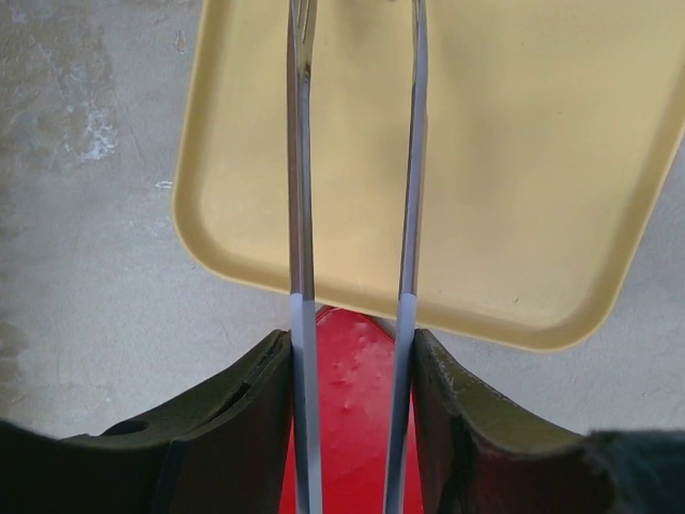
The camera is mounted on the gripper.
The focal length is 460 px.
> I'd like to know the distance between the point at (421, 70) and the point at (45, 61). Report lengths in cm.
16.8 cm.
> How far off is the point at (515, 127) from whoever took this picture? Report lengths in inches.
8.4 in.
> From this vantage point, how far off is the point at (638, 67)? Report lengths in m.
0.205 m.
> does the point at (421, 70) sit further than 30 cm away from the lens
No.
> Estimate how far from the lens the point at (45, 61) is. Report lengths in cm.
21.5 cm.
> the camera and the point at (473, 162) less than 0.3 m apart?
Yes.
